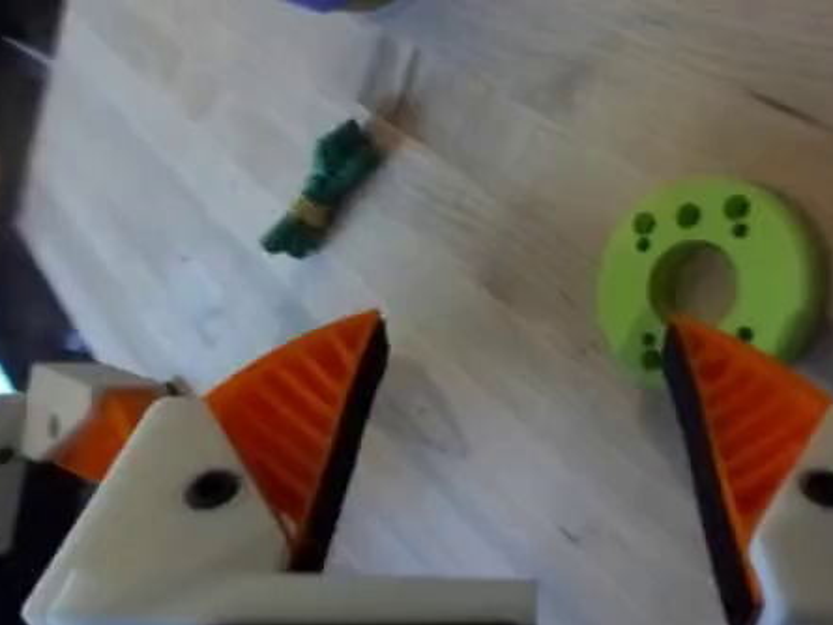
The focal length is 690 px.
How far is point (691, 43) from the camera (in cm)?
29.8
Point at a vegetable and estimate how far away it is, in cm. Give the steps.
Position in the image: (326, 188)
Opposite edges: (276, 253), (366, 129)
Size in the image = √((366 - 276)² + (253 - 129)²) = 153 px
Actual size ≈ 10.0 cm
Distance from the camera = focal length × actual size / size in the image = 690 × 10.0 / 153 = 45.1 cm
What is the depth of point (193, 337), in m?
0.57
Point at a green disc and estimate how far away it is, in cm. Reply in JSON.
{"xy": [710, 277], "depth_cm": 29.0}
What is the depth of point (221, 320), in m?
0.55
